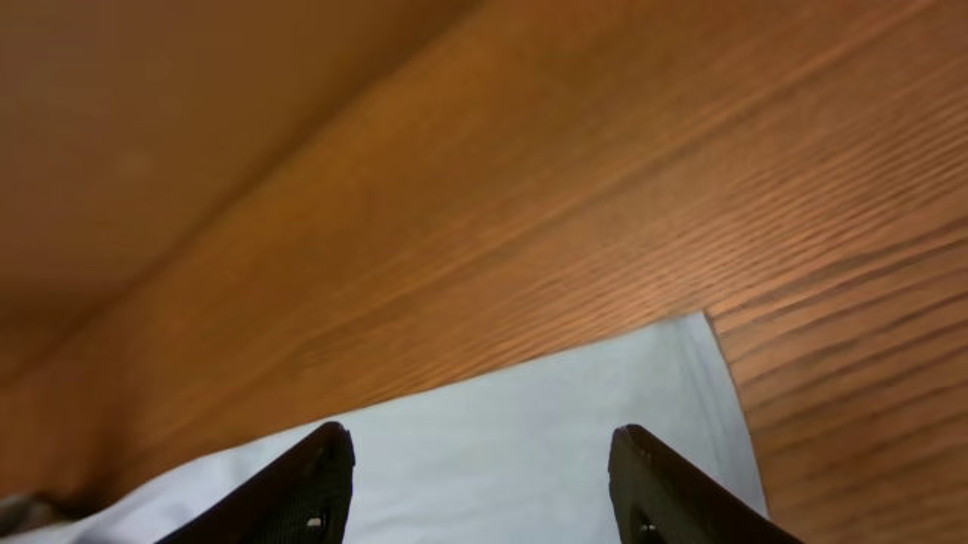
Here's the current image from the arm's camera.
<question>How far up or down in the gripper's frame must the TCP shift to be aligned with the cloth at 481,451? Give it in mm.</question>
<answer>133 millimeters down.</answer>
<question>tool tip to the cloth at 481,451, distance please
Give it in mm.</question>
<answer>Roughly 189 millimeters.</answer>
